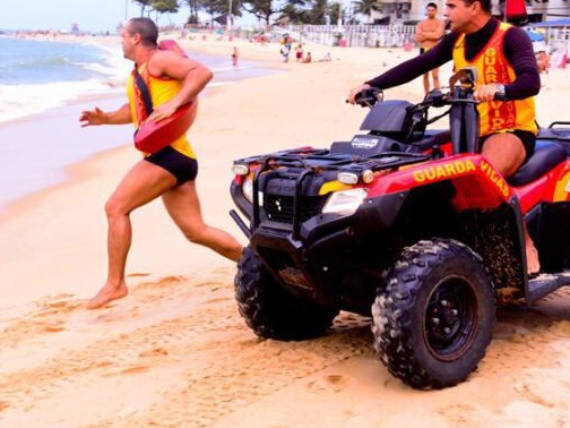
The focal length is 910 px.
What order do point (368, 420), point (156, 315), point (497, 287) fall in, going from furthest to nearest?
1. point (156, 315)
2. point (497, 287)
3. point (368, 420)

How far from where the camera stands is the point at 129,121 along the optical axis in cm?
604

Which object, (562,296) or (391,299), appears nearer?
(391,299)

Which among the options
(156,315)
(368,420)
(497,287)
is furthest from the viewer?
(156,315)

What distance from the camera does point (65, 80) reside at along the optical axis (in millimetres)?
35754

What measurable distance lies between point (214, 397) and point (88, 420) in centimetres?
54

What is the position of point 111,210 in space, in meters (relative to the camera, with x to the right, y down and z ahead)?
(-1.05, -0.02, 5.48)

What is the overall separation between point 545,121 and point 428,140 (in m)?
11.0

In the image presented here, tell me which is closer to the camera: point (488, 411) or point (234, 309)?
point (488, 411)

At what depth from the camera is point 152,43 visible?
563cm

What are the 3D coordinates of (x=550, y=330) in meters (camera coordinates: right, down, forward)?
(1.43, 0.62, 4.88)

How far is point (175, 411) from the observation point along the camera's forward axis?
3824 millimetres

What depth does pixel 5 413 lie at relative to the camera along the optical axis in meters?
3.89

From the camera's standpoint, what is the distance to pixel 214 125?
16363mm

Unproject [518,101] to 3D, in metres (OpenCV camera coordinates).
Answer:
(1.22, -0.59, 4.71)

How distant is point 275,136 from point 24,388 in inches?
402

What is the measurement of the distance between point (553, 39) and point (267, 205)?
39.6 m

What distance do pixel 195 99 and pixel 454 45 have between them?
1564 millimetres

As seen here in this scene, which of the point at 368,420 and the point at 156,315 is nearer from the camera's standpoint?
the point at 368,420

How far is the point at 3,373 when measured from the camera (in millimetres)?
4399

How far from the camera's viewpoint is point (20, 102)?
23.9 meters

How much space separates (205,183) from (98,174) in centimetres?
184

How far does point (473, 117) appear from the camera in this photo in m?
4.37
